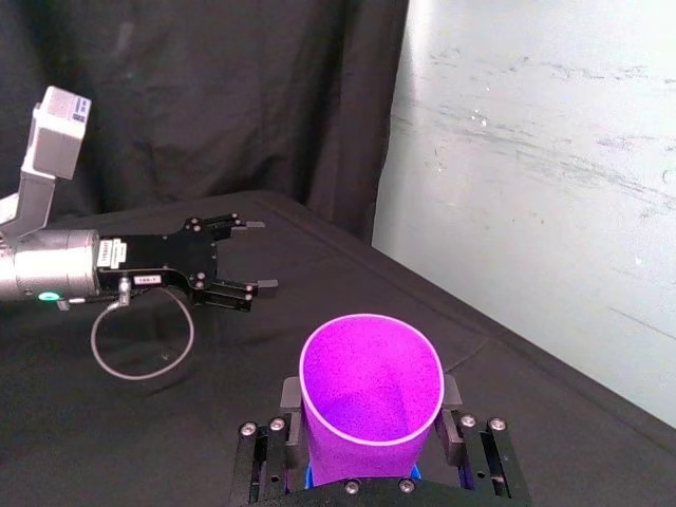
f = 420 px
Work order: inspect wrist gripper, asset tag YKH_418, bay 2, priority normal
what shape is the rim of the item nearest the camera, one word round
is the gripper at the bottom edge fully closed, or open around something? open around a cup
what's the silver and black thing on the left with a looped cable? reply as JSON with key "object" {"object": "robot arm with gripper"}
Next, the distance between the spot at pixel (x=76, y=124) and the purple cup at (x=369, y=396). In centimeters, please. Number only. 23.2
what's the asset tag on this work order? YKH_418
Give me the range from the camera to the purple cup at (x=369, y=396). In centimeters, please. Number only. 19.6
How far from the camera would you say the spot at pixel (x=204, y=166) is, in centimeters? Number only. 78.8
